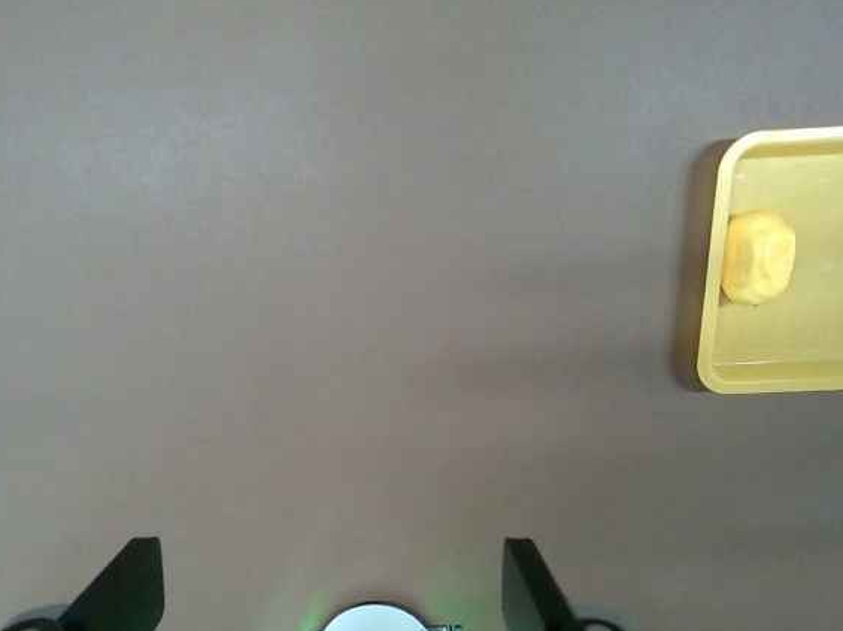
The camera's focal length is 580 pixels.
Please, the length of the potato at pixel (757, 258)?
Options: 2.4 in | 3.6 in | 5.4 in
3.6 in
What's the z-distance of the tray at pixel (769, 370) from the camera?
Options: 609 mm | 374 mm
609 mm
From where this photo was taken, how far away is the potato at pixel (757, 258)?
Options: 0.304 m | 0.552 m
0.552 m
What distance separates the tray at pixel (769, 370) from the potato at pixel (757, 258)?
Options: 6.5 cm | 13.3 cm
13.3 cm
